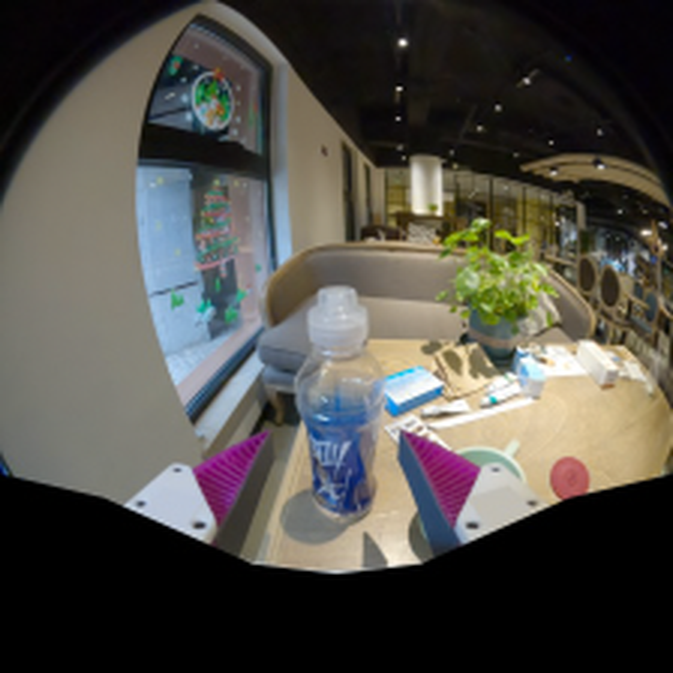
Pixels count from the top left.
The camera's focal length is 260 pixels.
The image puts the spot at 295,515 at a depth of 24.5 cm.
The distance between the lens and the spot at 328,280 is 153.0 cm.
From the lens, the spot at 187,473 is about 8.5 cm away.
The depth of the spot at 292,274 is 135.8 cm.
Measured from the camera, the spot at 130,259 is 46.0 cm away.
